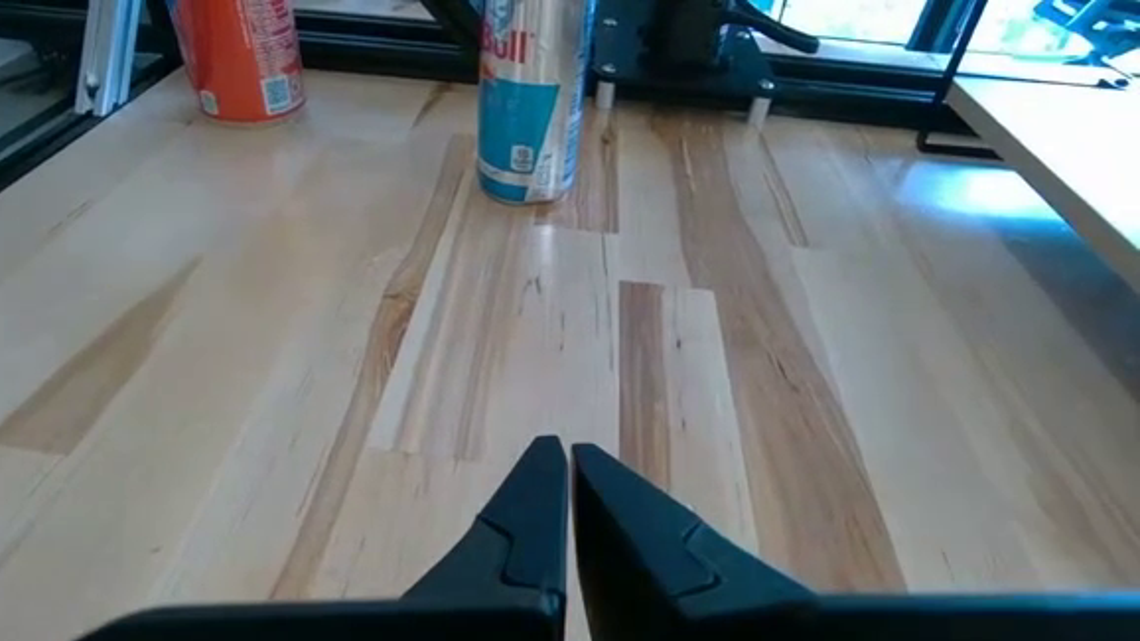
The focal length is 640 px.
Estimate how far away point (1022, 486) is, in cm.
22.4
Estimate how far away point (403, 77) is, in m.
0.463
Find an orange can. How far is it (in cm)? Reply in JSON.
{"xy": [239, 38], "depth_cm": 35.0}
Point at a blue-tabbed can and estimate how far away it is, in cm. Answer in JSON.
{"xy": [537, 30], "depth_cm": 28.1}
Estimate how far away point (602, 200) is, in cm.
35.2
